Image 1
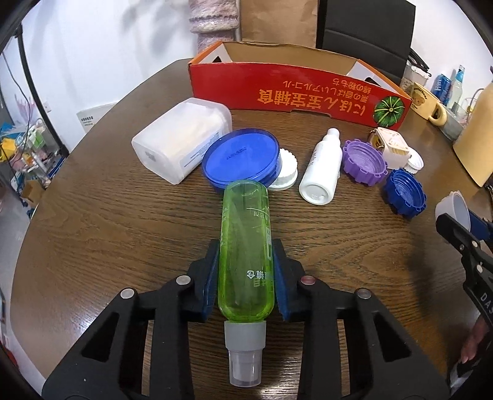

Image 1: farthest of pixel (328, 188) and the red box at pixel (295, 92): the red box at pixel (295, 92)
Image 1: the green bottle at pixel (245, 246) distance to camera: 0.10 m
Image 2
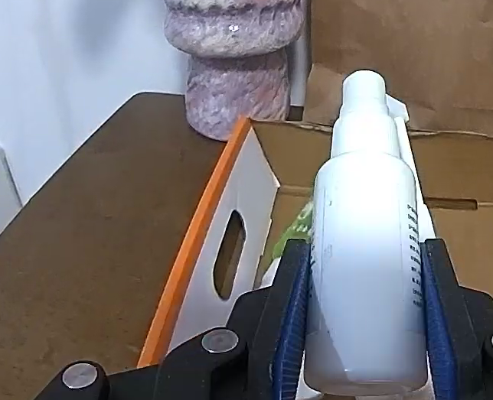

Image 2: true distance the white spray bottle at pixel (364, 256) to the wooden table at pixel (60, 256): 0.30 m
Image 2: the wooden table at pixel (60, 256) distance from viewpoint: 0.34 m
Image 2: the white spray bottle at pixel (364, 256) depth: 0.10 m
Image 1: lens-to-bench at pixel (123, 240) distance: 0.13 m
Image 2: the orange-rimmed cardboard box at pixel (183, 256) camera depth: 0.24 m
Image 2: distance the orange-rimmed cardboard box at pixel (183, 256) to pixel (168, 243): 0.12 m
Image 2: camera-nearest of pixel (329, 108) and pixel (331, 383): pixel (331, 383)
